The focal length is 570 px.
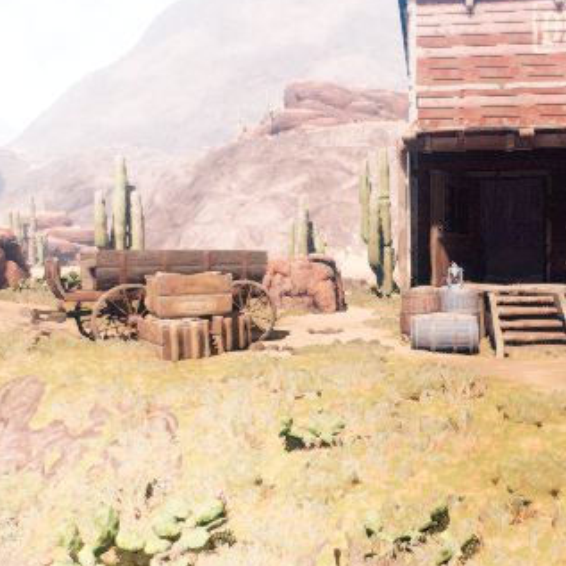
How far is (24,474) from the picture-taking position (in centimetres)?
620

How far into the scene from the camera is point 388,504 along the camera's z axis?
4647 mm

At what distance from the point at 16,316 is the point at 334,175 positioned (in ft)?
115

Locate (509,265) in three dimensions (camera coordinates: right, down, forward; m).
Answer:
(7.86, -0.62, 18.70)

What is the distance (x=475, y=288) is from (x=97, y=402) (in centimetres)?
624

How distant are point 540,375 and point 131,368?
5.18 m

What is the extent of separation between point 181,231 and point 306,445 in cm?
4624

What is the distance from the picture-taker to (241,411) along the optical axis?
6.35 m

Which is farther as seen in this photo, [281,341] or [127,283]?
[281,341]

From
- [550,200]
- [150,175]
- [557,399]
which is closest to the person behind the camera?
[557,399]

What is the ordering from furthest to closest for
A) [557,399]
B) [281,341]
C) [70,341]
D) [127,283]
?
1. [281,341]
2. [127,283]
3. [70,341]
4. [557,399]

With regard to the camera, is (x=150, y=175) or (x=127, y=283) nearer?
(x=127, y=283)

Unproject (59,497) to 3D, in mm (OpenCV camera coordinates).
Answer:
(-2073, 2081, 5900)

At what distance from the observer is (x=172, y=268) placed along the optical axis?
9712 mm

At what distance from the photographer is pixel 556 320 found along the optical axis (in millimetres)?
8828

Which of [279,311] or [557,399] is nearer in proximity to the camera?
[557,399]

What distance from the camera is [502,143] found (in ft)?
30.9

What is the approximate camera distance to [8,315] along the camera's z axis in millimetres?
10858

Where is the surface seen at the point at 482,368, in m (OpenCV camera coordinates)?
(2.66, 1.14, 7.17)

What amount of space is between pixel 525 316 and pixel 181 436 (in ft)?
20.9

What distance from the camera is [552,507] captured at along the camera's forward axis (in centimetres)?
425

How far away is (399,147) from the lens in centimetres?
1008

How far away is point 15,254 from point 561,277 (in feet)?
49.3
